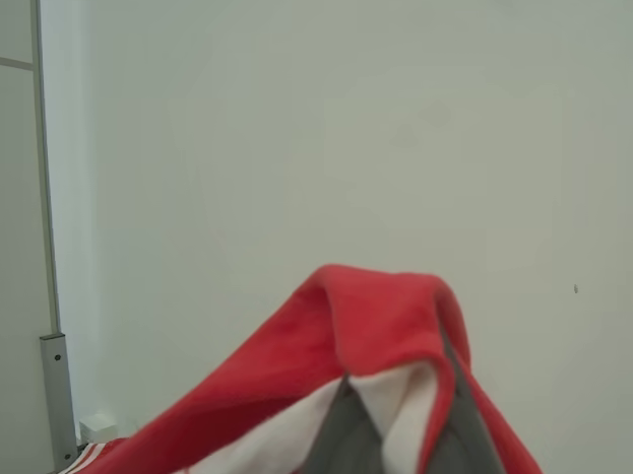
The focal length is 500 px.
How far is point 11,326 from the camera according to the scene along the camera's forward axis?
99.7 centimetres

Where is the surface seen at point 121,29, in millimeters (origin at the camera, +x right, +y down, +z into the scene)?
(-292, -315, 895)

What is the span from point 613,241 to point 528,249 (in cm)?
8.0

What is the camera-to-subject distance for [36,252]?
102.9 centimetres

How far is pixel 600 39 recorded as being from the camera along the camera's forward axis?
425mm

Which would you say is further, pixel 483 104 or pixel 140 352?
pixel 140 352

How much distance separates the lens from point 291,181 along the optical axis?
0.672 m

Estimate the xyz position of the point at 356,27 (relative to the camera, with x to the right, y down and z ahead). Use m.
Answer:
(0.048, -0.234, 0.603)

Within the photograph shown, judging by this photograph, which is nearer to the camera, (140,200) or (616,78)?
(616,78)

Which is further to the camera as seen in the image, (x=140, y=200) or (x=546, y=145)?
(x=140, y=200)

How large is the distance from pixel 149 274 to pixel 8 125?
13.95 inches

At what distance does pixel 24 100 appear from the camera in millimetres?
978

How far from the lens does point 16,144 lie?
994mm

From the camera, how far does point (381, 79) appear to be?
57.9 centimetres

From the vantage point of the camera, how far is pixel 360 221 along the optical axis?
2.015 ft

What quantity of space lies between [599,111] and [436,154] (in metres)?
0.169

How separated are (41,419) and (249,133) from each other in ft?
2.333
